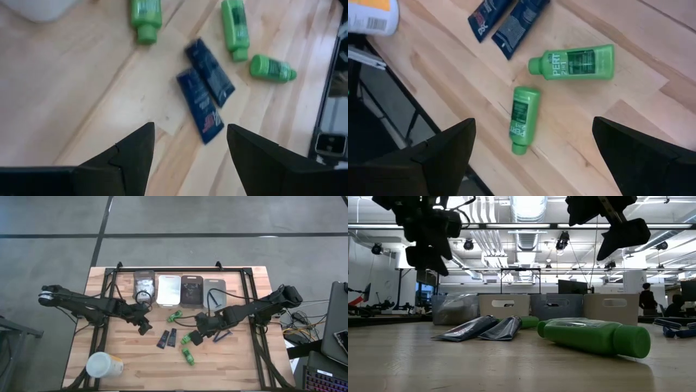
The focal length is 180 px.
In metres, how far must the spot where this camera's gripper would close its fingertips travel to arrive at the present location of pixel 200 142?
0.146

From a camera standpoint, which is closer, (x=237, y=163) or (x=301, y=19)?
(x=237, y=163)

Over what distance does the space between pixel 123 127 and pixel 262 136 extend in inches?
9.20

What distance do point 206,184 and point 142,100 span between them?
14.7 centimetres

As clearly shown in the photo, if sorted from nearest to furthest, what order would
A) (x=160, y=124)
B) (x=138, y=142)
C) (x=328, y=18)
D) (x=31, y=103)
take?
1. (x=138, y=142)
2. (x=31, y=103)
3. (x=160, y=124)
4. (x=328, y=18)

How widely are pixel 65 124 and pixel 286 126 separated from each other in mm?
359

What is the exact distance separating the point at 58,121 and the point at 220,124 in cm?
20.3

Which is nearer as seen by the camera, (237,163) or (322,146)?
(237,163)

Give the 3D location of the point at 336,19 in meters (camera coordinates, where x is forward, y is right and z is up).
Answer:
(0.474, 0.438, 0.216)

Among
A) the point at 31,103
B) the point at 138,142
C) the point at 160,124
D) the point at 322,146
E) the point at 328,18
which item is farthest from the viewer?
the point at 328,18

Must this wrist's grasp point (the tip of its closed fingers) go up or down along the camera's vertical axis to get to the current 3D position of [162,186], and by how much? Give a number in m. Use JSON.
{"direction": "down", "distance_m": 0.089}

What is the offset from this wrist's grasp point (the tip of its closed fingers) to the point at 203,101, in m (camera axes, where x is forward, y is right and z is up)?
(0.122, 0.026, 0.017)

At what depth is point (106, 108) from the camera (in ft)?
0.652

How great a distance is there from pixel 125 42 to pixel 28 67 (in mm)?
102

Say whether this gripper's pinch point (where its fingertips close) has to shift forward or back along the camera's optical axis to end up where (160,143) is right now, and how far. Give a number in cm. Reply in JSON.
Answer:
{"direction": "forward", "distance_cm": 11.2}

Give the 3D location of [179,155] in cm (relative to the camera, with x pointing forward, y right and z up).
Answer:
(23.1, 0.5, -7.4)

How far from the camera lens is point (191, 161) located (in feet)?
0.779

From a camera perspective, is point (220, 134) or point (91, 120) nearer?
point (91, 120)

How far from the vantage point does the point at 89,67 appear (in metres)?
0.195

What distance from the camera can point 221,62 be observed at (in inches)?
11.04

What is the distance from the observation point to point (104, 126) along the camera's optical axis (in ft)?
0.641

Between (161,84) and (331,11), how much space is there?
53.9cm

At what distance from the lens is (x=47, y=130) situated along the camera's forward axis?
0.172 metres

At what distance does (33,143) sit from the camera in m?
0.166

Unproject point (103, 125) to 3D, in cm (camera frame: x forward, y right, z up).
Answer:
(19.5, -8.0, -2.9)

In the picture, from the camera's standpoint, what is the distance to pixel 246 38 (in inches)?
10.68

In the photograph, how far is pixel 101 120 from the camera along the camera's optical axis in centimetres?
19.5
